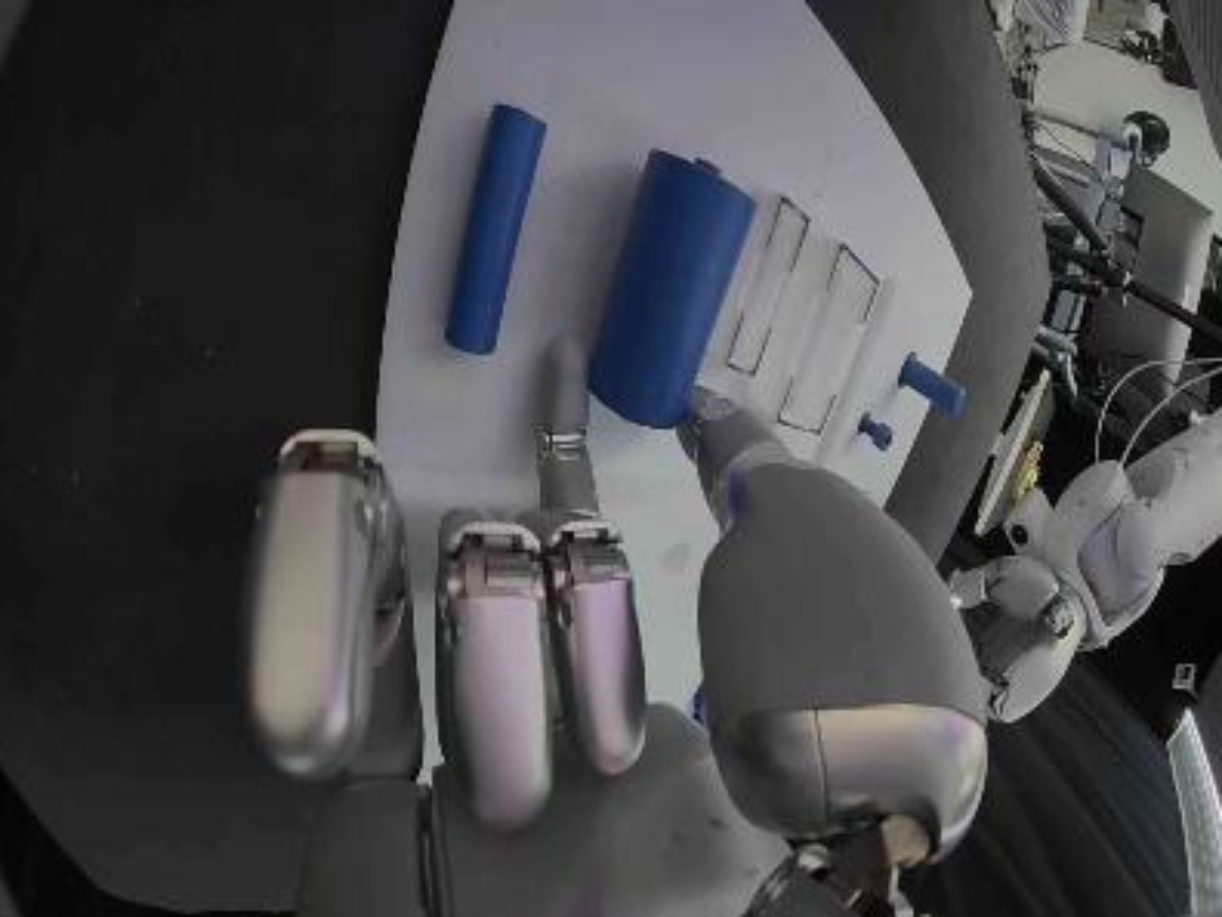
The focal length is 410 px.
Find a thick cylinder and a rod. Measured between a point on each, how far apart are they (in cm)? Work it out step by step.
Thick cylinder: at (665, 282), depth: about 10.7 cm
Rod: at (495, 226), depth: about 9.0 cm
Gap across the image: about 4.2 cm
Depth gap = 10.7 - 9.0 = 1.7 cm
Total distance = sqrt(gap across the image^2 + depth gap^2) = sqrt(4.2^2 + 1.7^2) = 4.5 cm
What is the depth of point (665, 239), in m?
0.10
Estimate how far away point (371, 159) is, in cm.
8.2
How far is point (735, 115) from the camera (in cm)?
12.3
